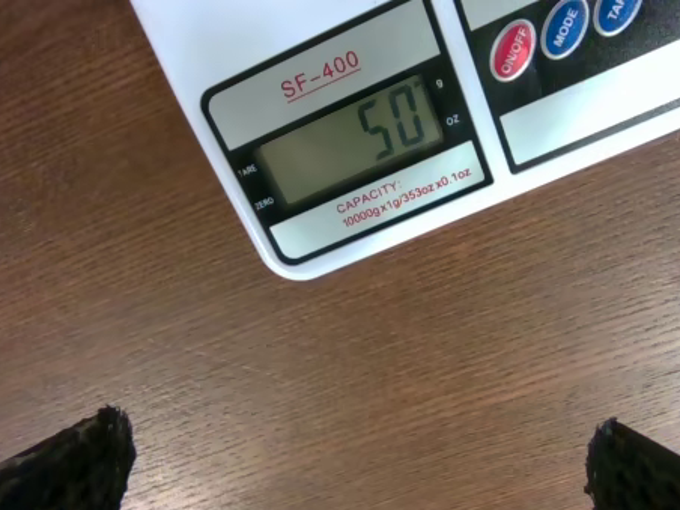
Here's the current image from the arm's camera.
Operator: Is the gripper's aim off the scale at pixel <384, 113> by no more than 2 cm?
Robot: No
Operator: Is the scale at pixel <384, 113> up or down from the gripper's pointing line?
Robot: Up
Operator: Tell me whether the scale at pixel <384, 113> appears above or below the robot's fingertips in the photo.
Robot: Above
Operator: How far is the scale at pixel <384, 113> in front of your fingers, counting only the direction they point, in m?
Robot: ~0.072 m
